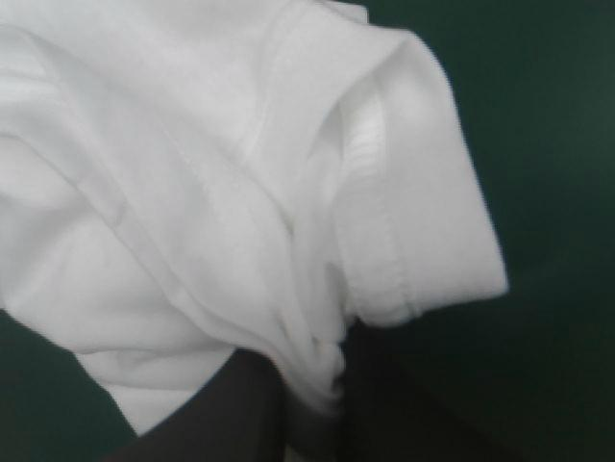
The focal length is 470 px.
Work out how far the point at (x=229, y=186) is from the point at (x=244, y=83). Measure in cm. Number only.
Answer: 2.5
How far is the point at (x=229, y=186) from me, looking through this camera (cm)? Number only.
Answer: 10.8
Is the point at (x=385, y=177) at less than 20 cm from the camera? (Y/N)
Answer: Y
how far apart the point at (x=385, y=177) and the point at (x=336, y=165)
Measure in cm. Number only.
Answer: 1.1
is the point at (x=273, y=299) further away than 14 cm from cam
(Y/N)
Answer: N
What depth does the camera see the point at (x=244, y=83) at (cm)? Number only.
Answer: 11.3
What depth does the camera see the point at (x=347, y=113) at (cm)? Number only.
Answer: 10.9
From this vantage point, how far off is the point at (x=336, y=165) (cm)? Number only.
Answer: 10.9
